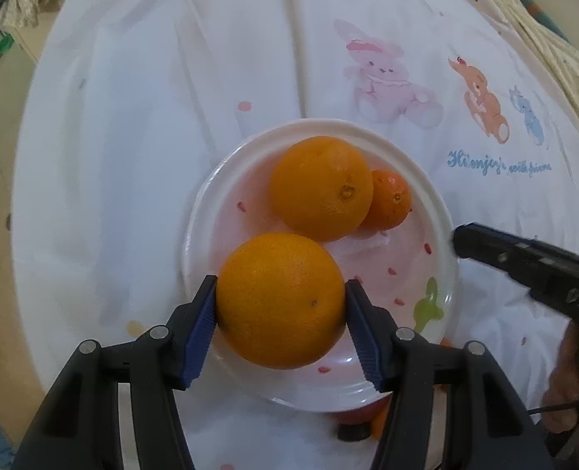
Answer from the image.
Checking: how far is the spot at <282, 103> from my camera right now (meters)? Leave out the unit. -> 0.186
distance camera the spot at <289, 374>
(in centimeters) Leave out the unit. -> 14.4
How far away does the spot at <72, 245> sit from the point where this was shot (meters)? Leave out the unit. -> 0.118
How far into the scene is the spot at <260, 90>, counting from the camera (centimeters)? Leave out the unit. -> 18.3
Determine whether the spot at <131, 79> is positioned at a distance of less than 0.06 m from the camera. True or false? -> false
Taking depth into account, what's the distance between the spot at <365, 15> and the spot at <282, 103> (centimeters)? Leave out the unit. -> 21.2
